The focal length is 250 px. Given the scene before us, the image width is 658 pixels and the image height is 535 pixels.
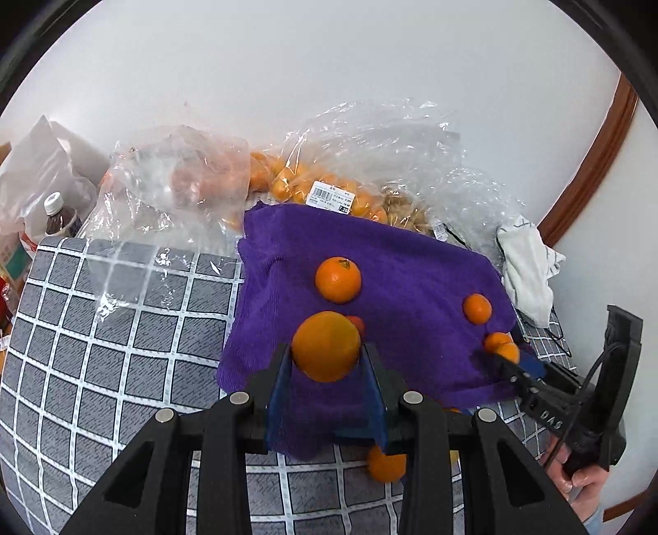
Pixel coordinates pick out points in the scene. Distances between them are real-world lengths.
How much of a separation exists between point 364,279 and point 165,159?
256mm

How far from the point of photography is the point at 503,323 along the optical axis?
0.960 ft

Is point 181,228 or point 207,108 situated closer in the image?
point 181,228

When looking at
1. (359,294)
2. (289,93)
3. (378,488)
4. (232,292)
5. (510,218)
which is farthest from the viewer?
(510,218)

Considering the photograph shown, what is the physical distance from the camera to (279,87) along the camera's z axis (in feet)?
0.891

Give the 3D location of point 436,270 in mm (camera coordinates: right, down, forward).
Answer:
(155, -21, 327)

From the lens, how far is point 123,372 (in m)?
0.141

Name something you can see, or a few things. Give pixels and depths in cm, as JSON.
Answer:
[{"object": "purple towel", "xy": [411, 288], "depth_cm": 29.0}, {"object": "round orange", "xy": [326, 346], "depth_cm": 10.6}]

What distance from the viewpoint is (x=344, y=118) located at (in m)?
0.295

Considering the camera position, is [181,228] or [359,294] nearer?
[181,228]

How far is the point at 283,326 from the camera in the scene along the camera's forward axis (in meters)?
0.180

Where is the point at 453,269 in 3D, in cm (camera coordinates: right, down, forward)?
(18.7, -2.3, 33.5)

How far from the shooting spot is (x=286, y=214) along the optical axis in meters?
0.250

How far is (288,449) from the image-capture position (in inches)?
5.42

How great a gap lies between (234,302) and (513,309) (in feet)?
1.193

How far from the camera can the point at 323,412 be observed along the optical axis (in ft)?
0.470

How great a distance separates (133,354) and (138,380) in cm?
2.3

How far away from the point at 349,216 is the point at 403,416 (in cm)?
24.3
